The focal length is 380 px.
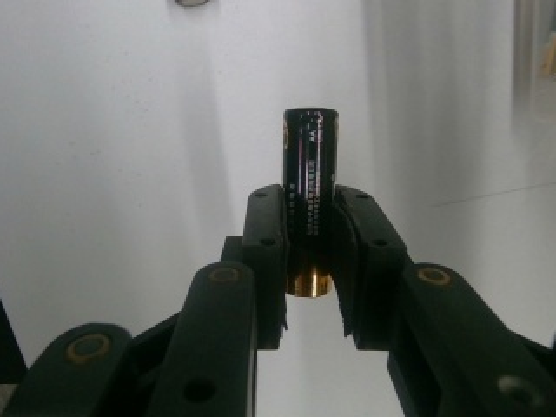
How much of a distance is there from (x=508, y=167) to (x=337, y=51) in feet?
0.332

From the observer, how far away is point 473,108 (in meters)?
0.175

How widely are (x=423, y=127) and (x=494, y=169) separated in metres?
0.043

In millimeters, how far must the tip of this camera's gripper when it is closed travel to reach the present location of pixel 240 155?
70

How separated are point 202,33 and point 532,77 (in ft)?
0.494

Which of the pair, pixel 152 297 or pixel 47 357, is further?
pixel 152 297

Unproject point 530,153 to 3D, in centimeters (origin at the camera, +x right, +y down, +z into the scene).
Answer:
(12.3, -2.7, 18.3)

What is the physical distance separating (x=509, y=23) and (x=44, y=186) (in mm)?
219

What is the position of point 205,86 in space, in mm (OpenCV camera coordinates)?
(-31, -52, 161)

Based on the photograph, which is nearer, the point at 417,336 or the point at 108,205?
the point at 417,336

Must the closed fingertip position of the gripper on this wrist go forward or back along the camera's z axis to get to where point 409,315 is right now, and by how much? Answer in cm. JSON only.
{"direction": "back", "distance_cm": 4.4}

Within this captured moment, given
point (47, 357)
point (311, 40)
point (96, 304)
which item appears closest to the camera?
point (47, 357)

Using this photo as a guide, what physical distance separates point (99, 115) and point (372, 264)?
13.6cm

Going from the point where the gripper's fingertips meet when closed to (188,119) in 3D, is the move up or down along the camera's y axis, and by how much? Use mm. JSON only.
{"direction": "up", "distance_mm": 45}

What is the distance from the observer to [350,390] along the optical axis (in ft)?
0.686

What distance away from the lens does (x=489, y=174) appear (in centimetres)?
18.4

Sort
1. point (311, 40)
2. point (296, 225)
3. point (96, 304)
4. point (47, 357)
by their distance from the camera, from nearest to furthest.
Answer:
point (47, 357) → point (296, 225) → point (311, 40) → point (96, 304)

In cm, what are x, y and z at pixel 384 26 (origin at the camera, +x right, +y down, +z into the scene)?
(4.6, -7.9, 16.3)

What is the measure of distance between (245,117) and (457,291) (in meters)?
0.122

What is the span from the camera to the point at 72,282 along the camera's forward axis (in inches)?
7.01

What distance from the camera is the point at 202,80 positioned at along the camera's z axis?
0.160 meters

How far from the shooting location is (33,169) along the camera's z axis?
16.3 cm

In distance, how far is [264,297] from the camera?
78 millimetres

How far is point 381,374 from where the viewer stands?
209mm

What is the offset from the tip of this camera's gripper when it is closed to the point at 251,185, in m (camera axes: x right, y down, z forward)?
(-0.021, -0.017, 0.062)

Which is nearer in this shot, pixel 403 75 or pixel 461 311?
pixel 461 311

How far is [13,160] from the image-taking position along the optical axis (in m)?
0.162
